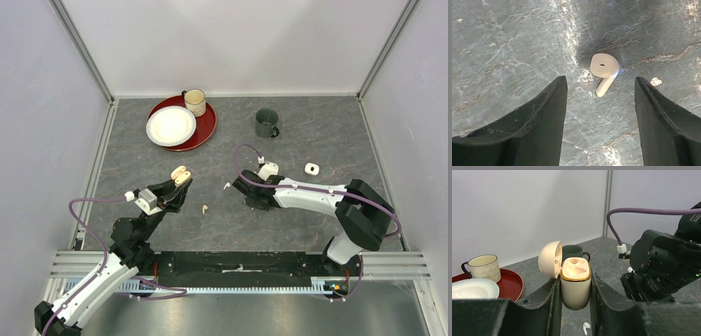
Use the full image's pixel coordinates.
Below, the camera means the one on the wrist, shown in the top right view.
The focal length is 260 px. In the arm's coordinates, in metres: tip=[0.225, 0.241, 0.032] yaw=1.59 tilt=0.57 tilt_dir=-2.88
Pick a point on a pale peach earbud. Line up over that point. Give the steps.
Pale peach earbud: at (604, 68)
Going straight down, the gripper lands at: (605, 71)
Gap right in the picture ≈ -0.001 m
Gap up in the picture ≈ 0.002 m
Picture right, in the arm's axes = (cos(yaw), sin(yaw)) = (cos(1.59), sin(1.59)) = (-0.019, 1.000)
Picture up, in the arm's axes = (-sin(yaw), cos(yaw)) = (-1.000, -0.019)
Move = gap right × picture right + gap up × picture up = -0.001 × (-0.019, 1.000) + 0.002 × (-1.000, -0.019) = (-0.002, -0.001) m
Goal = tip + move = (0.225, 0.241) + (-0.002, -0.001) = (0.223, 0.240) m
Length of the move = √((-0.002)² + (-0.001)²) = 0.002 m
Lined up before moving (within 0.02 m)? 0.002 < 0.02, so yes
